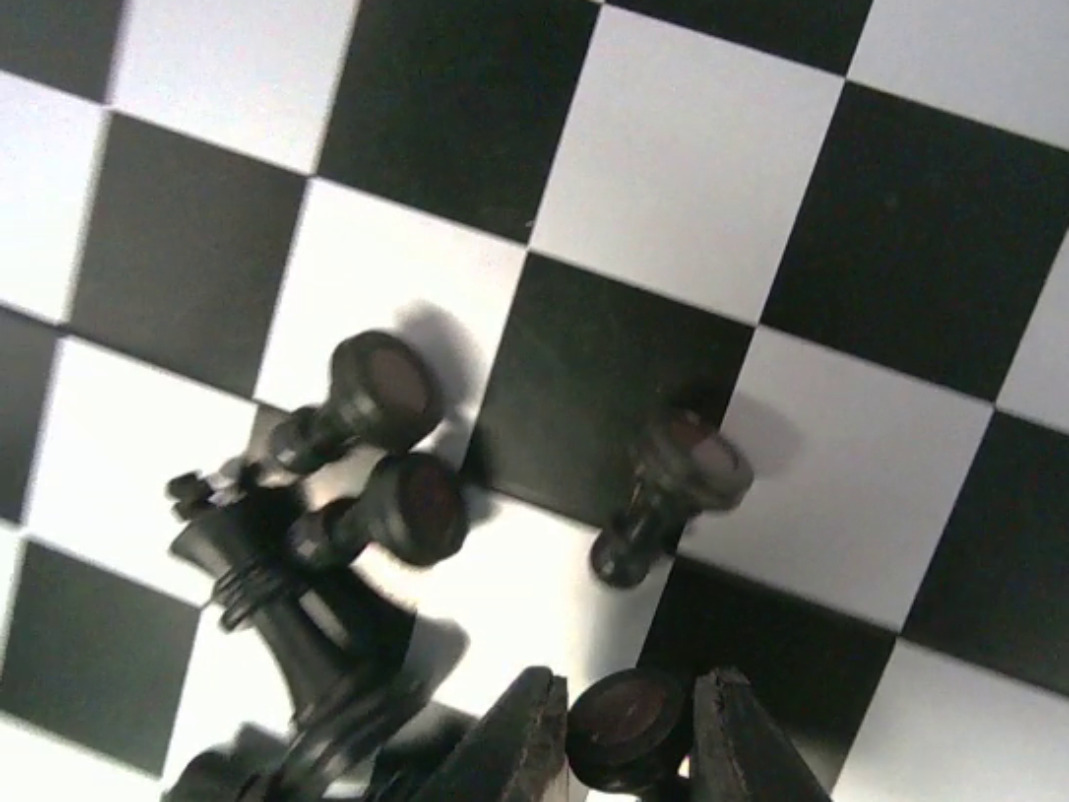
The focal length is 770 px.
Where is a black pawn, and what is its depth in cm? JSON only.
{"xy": [384, 404], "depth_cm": 9.3}
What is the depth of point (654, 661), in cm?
10.7
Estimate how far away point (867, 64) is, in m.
0.093
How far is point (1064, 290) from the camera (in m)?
0.094
